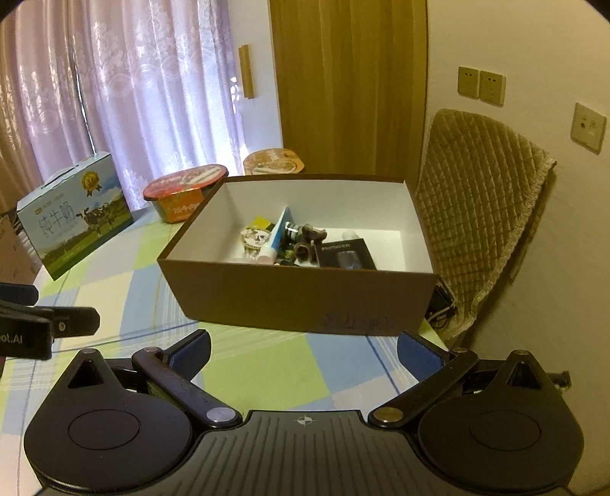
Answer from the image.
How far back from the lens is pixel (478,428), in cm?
4.6cm
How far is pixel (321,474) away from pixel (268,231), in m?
0.503m
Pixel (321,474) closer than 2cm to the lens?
no
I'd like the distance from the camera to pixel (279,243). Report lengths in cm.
46.5cm
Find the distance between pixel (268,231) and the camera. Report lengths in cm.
52.9cm
